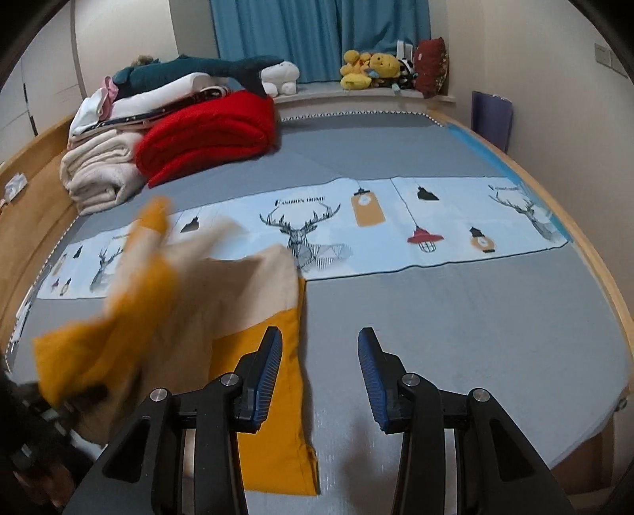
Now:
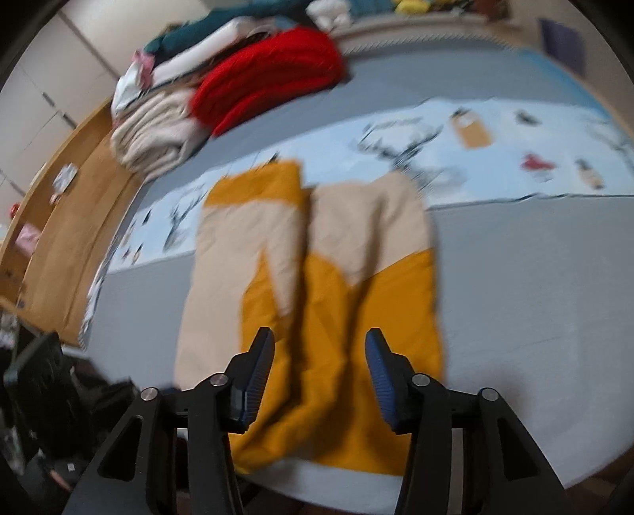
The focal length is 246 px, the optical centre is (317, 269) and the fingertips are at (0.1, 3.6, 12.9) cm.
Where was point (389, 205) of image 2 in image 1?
[264, 271]
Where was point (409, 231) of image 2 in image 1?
[278, 294]
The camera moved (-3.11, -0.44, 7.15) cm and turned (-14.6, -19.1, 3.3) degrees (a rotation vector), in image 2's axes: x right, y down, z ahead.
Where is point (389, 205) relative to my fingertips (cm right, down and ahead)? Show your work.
Same point in image 1: (264, 271)
Lens distortion: too large to triangulate
Depth by eye ≈ 28.3 cm
Right of the camera ≈ 8.7 cm
Down from the camera ≈ -7.8 cm
Offset = (right, down, depth) - fingertips = (8.7, -7.8, 28.3) - (0.1, 3.6, 12.9) = (8.6, -11.4, 15.4) cm
Between the fingers? no
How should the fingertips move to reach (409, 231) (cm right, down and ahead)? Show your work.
Same point in image 1: (278, 294)
Lens distortion: too large to triangulate
Depth by eye ≈ 26.5 cm
Right of the camera ≈ 10.5 cm
Down from the camera ≈ -4.3 cm
Offset = (right, down, depth) - fingertips = (10.5, -4.3, 26.5) - (0.1, 3.6, 12.9) = (10.4, -7.9, 13.6) cm
Between the fingers? no
